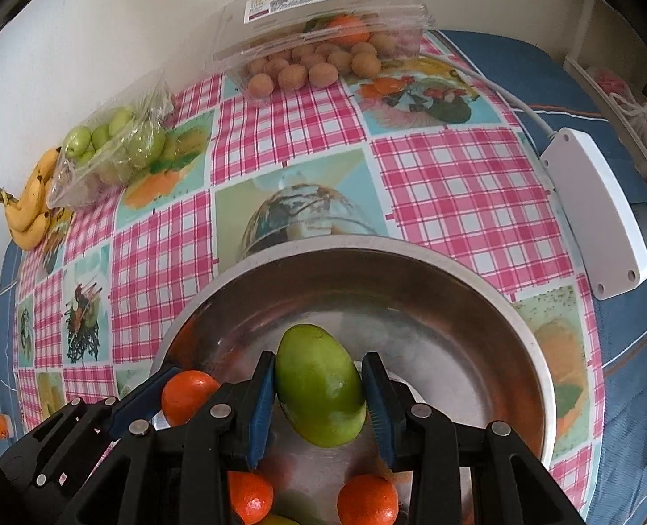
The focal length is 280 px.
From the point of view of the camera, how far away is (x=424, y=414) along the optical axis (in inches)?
2.85

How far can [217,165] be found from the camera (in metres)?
0.206

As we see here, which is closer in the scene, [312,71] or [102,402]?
[102,402]

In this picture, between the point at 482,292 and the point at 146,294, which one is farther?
the point at 146,294

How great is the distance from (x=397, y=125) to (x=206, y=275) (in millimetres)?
178

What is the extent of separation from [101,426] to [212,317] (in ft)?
0.297

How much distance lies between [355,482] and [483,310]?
109mm

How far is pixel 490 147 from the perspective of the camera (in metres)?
0.167

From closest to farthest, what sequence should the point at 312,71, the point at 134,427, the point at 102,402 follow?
1. the point at 134,427
2. the point at 102,402
3. the point at 312,71

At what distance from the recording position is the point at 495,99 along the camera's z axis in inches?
7.05

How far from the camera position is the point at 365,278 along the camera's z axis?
0.140m

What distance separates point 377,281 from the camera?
140mm

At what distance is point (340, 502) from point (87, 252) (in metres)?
0.329

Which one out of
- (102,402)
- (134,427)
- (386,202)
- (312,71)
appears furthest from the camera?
(312,71)

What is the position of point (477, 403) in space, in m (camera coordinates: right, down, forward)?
(0.088, 0.077, 0.121)

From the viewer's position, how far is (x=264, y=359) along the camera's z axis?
11.0 cm

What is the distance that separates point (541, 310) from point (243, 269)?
182 mm

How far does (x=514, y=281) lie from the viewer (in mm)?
140

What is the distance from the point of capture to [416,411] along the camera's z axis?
0.244ft

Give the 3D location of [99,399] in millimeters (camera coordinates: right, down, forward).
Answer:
(-215, 125, 171)

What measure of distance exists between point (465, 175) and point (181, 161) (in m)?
0.240

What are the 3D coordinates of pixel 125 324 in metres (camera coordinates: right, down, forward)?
(-0.170, 0.049, 0.186)
